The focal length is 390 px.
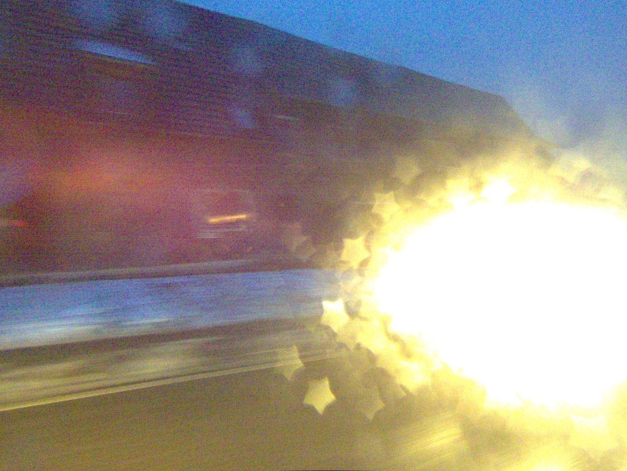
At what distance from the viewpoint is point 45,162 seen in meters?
10.1

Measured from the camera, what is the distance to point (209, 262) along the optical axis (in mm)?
12422

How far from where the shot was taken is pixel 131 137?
11.1 m

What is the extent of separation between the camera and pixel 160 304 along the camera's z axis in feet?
24.0

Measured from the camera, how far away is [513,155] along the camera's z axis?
2142cm

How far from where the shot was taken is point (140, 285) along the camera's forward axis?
9.50 meters

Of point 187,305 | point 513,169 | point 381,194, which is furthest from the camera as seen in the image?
point 513,169

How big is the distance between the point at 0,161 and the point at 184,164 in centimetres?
430

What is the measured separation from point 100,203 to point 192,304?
206 inches

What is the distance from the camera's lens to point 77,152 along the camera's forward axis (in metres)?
10.5

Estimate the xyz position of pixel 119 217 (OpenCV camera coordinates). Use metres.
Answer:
(-5.43, -0.48, 11.04)

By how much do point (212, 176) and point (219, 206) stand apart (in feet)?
3.16

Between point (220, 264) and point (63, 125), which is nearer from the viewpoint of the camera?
point (63, 125)

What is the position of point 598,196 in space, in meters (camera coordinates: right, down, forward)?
(3.56, -0.46, 4.68)

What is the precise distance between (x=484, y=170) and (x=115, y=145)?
17.2 metres

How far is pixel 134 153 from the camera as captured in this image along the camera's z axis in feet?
36.7

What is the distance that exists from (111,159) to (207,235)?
334cm

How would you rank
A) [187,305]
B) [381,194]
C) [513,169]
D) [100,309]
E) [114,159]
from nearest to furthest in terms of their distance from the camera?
[100,309] → [187,305] → [114,159] → [381,194] → [513,169]

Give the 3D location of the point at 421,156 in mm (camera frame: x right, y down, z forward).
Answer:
(4945, -3433, 17431)

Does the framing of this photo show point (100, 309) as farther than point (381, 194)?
No

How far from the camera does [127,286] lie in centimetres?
910

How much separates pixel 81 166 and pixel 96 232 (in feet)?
5.61

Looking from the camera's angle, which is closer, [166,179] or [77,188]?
[77,188]
